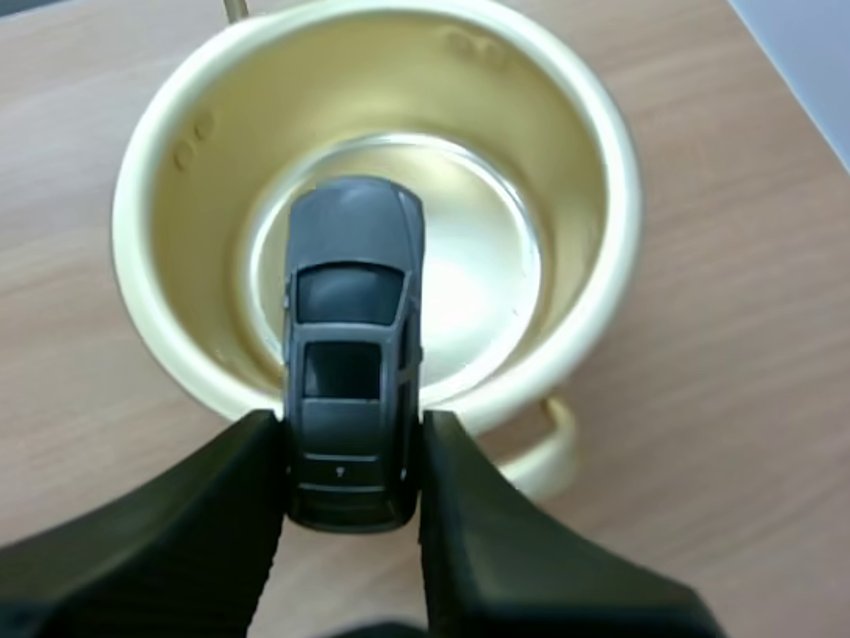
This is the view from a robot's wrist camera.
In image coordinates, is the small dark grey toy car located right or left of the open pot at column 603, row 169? left
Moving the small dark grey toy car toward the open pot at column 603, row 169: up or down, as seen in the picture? up
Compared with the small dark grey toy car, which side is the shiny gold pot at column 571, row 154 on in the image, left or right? right
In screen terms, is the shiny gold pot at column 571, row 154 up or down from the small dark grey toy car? up
